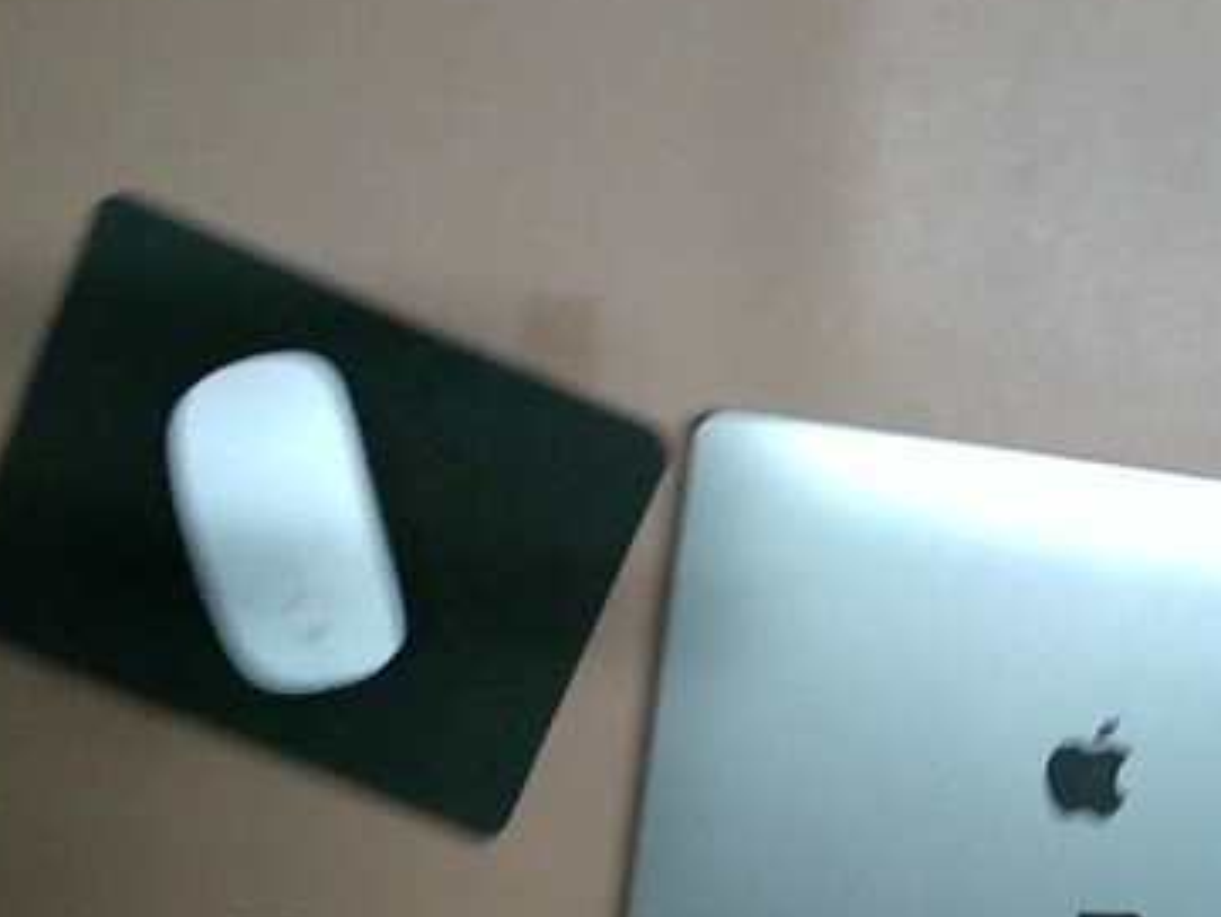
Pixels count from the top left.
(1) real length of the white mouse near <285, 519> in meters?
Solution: around 0.111 m
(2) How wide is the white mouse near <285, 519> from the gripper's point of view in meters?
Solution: around 0.063 m
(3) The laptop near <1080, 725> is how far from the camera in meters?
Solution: around 0.460 m
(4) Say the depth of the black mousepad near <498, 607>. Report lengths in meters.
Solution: around 0.454 m
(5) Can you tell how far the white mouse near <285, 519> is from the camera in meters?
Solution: around 0.426 m
